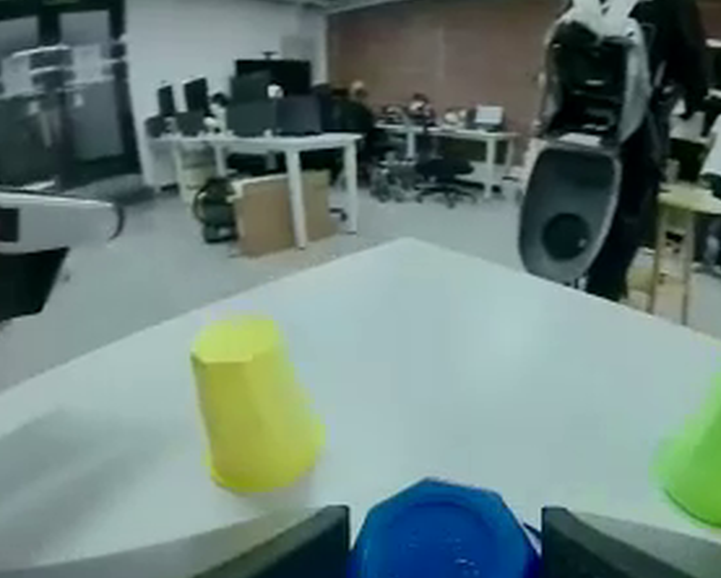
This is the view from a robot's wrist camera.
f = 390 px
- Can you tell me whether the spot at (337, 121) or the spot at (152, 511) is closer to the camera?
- The spot at (152, 511).
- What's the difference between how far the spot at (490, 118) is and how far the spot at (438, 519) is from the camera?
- 4.12 metres.
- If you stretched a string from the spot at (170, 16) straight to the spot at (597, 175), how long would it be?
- 5.67 metres.
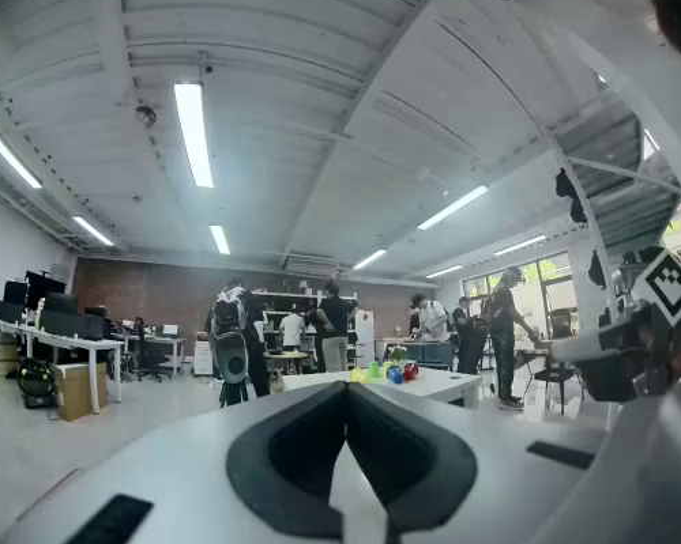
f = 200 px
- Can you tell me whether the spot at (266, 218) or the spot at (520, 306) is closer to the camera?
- The spot at (266, 218).
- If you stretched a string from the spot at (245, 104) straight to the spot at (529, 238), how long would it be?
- 5.54 metres.
